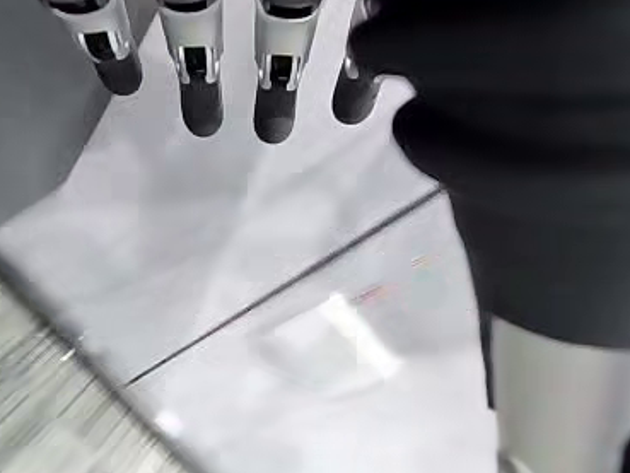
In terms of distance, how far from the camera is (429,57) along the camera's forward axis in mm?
69

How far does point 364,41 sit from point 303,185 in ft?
1.142

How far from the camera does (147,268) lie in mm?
567

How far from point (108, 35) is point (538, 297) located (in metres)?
0.113

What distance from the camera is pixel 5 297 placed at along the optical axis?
0.679m

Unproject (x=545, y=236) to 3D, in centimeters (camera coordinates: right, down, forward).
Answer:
(3.1, 0.0, 7.7)

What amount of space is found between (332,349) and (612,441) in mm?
417

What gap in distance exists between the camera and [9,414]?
24.70 inches

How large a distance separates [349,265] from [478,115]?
0.376 metres

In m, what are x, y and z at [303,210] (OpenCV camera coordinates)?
(-0.010, -0.021, 0.435)

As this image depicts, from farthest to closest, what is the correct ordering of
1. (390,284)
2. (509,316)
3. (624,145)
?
(390,284), (509,316), (624,145)

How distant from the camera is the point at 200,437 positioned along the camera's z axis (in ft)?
2.305

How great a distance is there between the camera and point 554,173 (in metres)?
0.069

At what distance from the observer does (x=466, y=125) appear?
0.073m

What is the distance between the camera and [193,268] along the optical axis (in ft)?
1.753

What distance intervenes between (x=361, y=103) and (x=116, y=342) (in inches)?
23.48

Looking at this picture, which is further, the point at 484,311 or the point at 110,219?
the point at 110,219

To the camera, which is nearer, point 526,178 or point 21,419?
point 526,178

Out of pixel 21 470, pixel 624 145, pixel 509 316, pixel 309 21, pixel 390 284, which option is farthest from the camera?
pixel 21 470

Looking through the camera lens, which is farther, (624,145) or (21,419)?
(21,419)

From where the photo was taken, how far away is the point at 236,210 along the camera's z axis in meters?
0.466

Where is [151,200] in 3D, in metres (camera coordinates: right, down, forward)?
(-0.161, -0.035, 0.508)
